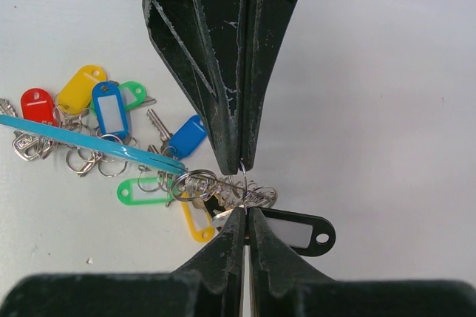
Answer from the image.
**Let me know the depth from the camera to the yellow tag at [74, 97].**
Approximately 257 millimeters.

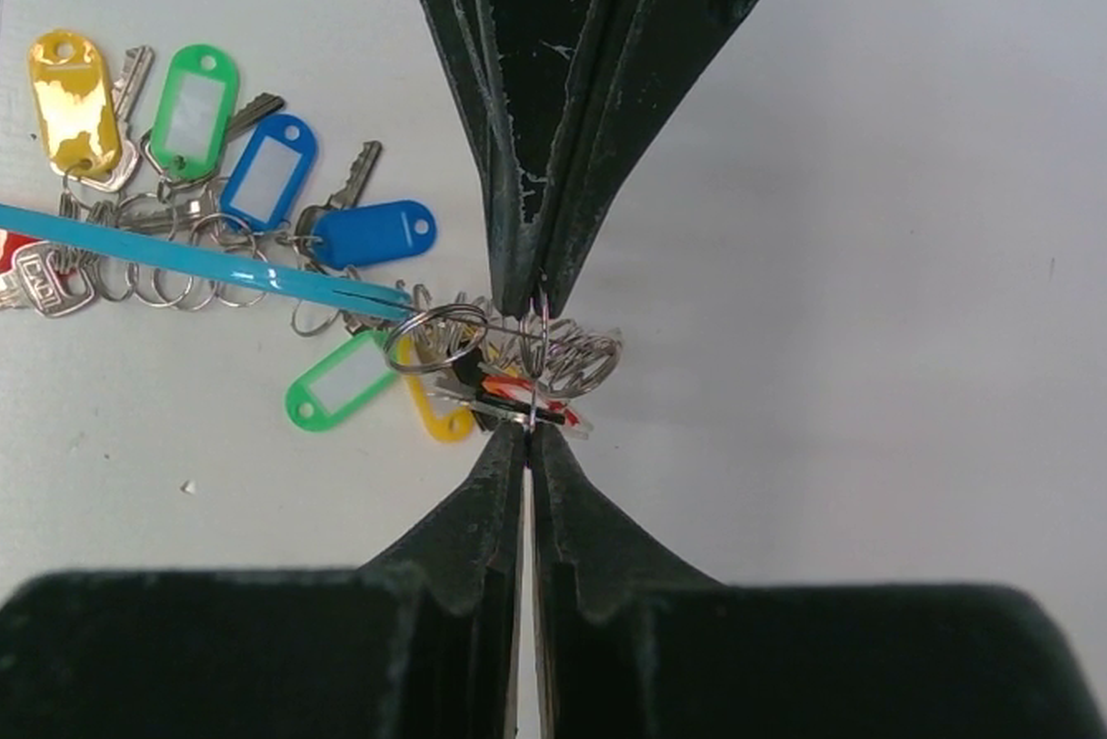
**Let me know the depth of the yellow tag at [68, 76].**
Approximately 238 millimeters.

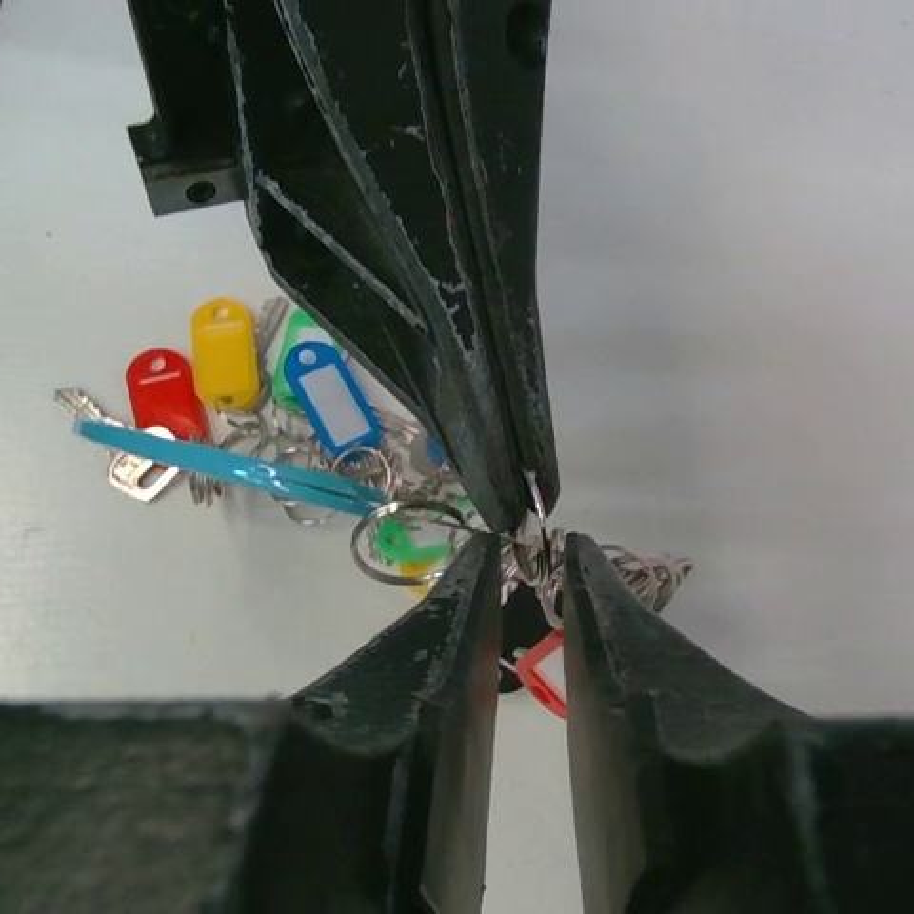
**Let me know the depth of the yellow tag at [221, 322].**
Approximately 307 millimeters.

